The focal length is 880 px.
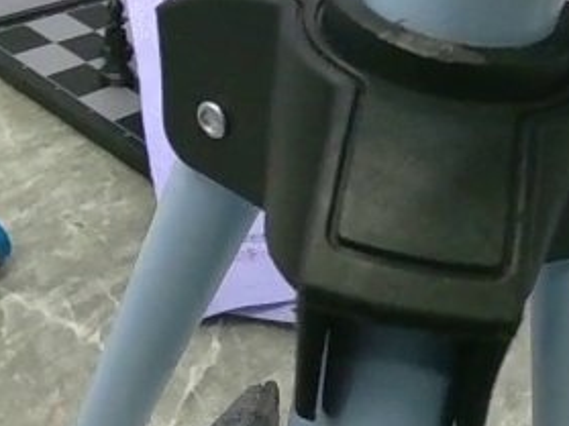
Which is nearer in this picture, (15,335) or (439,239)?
(439,239)

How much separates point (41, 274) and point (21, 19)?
0.886ft

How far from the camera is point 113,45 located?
2.148ft

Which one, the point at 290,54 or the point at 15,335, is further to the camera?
the point at 15,335

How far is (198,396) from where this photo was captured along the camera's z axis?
1.473 feet

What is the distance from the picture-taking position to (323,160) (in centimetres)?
9.0

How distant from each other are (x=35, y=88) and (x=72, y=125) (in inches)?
1.45

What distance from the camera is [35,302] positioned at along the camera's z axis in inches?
19.37

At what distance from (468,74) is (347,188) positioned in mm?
17

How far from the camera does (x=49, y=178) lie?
583 millimetres

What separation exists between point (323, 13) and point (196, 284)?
0.07 meters

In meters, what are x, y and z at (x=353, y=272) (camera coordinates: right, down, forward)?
(0.007, 0.006, 0.087)

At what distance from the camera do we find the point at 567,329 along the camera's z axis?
13.1cm

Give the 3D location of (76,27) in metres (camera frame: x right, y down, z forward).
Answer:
(-0.154, -0.138, 0.703)

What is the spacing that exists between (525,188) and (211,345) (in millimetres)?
402

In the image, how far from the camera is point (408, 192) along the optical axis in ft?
0.29

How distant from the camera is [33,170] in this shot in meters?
0.59

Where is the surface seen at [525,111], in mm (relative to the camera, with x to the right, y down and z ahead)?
(25, -10, 89)

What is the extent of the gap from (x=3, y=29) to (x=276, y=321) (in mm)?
337

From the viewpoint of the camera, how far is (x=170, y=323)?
15.2 cm
